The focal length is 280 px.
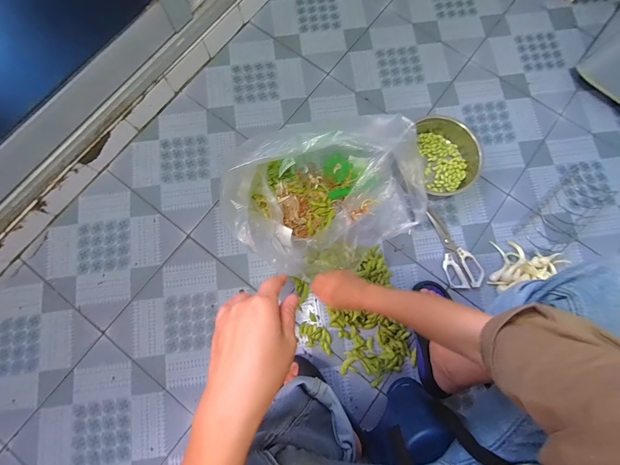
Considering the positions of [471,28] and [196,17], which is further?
[471,28]

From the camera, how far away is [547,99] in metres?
0.789

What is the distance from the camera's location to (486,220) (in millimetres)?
728

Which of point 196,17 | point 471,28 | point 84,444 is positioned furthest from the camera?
point 471,28

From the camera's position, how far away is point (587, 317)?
1.026 ft

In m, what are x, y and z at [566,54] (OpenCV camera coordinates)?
(0.757, -0.524, 0.823)

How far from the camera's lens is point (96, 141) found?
2.258 feet

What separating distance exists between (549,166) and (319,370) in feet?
2.639

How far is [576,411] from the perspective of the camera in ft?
0.763

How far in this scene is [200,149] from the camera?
0.760 m

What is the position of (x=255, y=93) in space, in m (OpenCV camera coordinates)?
(-0.155, -0.396, 0.798)

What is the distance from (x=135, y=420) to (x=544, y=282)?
843 millimetres

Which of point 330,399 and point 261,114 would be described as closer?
point 330,399

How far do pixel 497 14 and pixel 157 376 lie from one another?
1363 mm

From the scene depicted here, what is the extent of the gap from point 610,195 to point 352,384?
2.729 feet

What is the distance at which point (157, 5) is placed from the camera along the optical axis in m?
0.629

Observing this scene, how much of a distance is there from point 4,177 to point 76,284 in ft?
0.889

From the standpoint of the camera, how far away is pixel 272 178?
72.7 cm

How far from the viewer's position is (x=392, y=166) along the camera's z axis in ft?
2.197

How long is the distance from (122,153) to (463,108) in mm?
961

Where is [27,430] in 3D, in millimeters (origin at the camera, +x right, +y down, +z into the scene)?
(-636, 445, 628)

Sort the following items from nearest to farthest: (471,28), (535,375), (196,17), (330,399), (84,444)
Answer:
(535,375), (330,399), (84,444), (196,17), (471,28)

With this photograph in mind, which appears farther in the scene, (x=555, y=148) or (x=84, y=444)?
(x=555, y=148)
